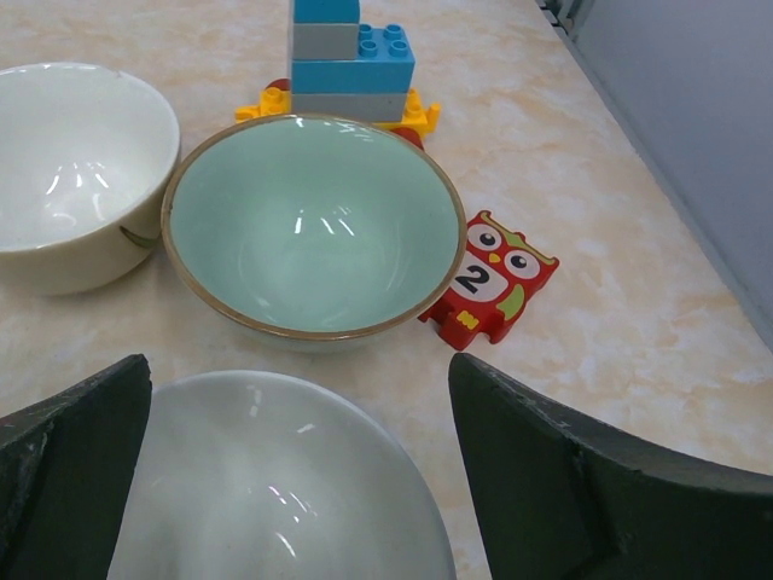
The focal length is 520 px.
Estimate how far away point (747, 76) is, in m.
0.319
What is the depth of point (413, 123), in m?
0.300
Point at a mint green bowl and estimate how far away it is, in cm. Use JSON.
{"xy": [315, 230], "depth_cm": 24.7}
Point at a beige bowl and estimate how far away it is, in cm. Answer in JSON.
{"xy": [32, 168], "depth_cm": 26.0}
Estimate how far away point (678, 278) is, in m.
0.283
